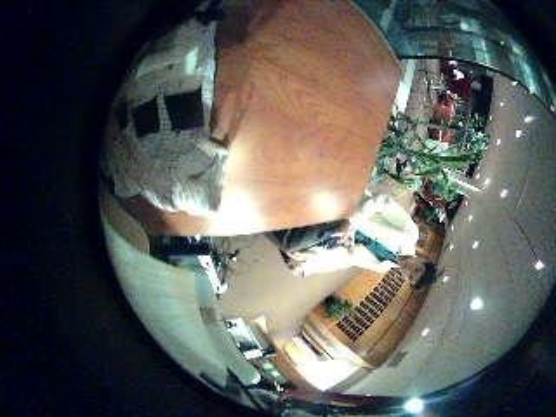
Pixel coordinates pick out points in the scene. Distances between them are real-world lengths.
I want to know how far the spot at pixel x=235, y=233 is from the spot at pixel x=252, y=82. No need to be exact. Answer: About 11 in.
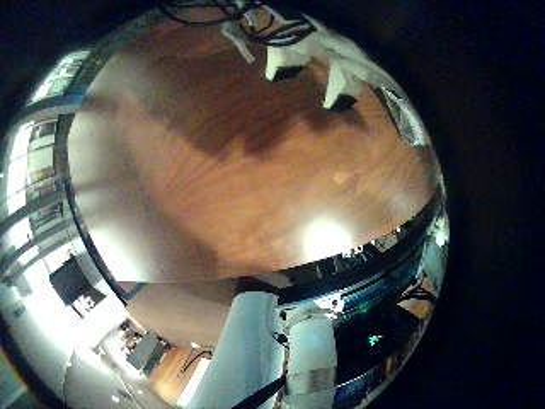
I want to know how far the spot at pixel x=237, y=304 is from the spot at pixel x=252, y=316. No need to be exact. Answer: About 7 in.
